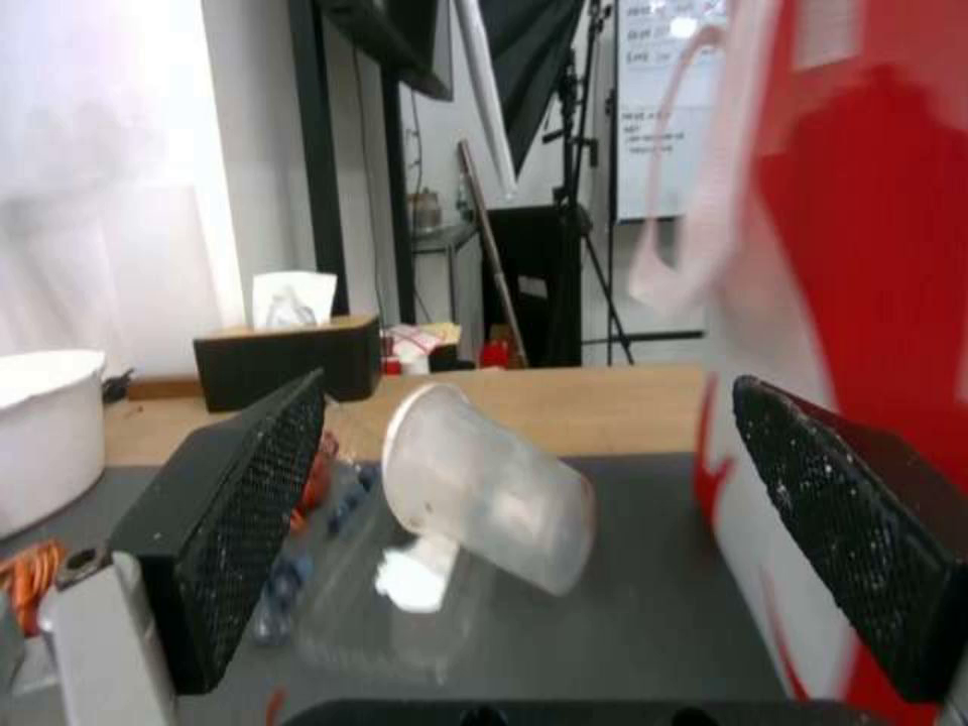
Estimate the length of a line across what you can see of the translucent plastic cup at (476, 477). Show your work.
Physical span ≈ 15.6 cm
Edges: (386, 438), (594, 530)
Apparent span = sqrt((594 - 386)^2 + (530 - 438)^2) = 227 px
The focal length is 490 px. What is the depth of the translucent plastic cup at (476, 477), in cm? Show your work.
Distance from the camera = focal length * physical span / apparent span = 490 * 15.6 / 227 = 33.7 cm
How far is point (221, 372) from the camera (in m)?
0.648
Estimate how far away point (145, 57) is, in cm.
69.1
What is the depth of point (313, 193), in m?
0.842
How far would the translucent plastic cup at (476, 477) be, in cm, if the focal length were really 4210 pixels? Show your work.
Distance from the camera = focal length * physical span / apparent span = 4210 * 15.6 / 227 = 289.3 cm
